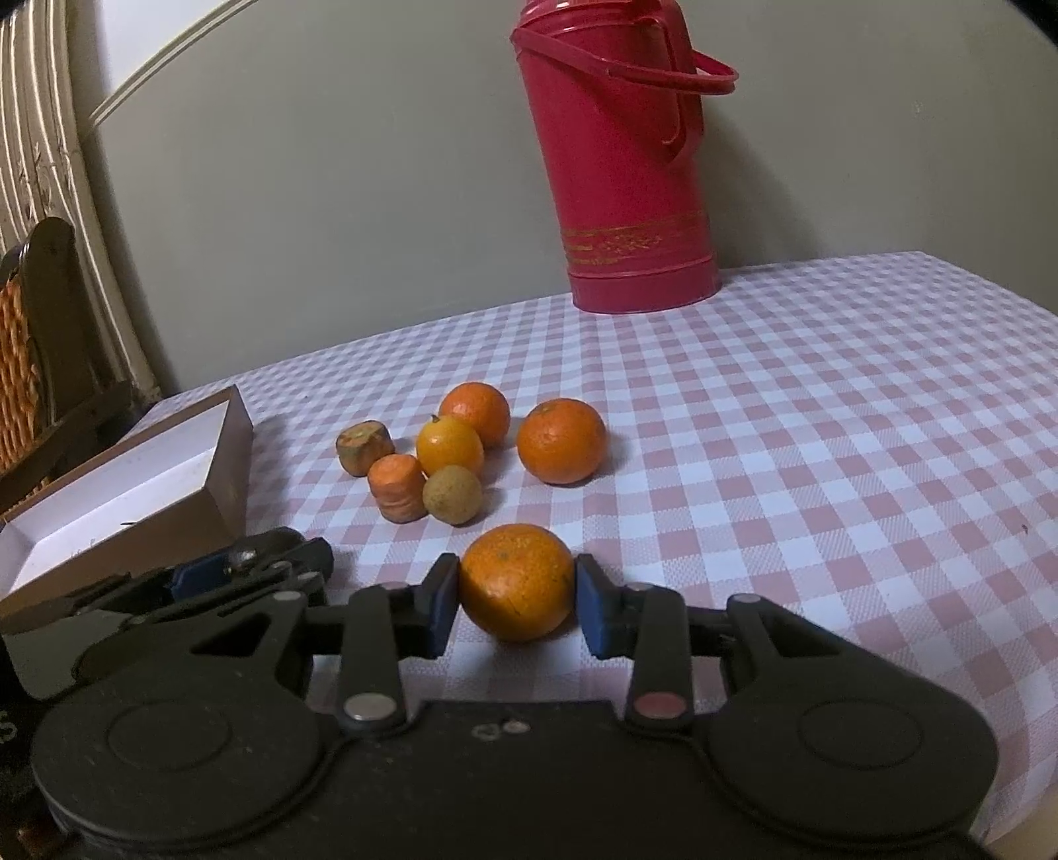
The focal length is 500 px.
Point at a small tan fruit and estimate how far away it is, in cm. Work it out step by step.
Pixel: (453, 495)
Opposite edges: (425, 483), (483, 507)
Size in the image = √((483 − 425)² + (507 − 483)²) = 63 px
Actual size ≈ 2.7 cm
Depth = focal length × actual size ÷ size in the image = 500 × 2.7 ÷ 63 = 21.4 cm
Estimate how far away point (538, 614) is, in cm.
12.6
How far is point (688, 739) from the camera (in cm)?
5.0
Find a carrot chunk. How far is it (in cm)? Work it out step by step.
Pixel: (397, 489)
Opposite edges: (390, 455), (407, 522)
Size in the image = √((407 − 390)² + (522 − 455)²) = 69 px
Actual size ≈ 3.3 cm
Depth = focal length × actual size ÷ size in the image = 500 × 3.3 ÷ 69 = 23.9 cm
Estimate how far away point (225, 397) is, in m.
0.38
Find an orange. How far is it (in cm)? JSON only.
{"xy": [518, 583], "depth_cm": 12.6}
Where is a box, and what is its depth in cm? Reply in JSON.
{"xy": [133, 503], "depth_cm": 32.9}
